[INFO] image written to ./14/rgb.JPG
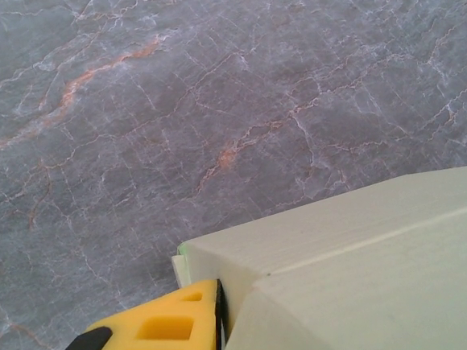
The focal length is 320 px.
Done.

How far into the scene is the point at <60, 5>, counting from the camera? 0.228 m.
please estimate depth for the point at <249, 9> 0.261 m.
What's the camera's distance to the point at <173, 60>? 0.232 m.
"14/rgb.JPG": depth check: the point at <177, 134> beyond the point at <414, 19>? No.
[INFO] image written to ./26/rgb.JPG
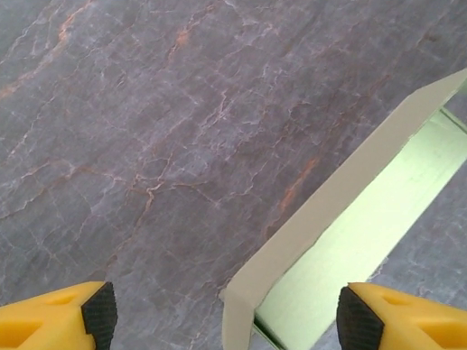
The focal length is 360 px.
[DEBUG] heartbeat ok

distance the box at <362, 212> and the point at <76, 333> 0.138 m.
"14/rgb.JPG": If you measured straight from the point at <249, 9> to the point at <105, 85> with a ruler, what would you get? 0.134 m.
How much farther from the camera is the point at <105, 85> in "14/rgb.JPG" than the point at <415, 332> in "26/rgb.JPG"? 0.148 m.
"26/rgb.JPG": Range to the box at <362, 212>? 0.172 m.
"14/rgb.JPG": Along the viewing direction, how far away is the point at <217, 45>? 0.243 m.
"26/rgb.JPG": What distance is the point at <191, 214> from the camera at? 0.273 m.
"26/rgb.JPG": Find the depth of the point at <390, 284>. 0.261 m.
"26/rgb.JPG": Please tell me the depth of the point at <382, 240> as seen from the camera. 0.172 m.
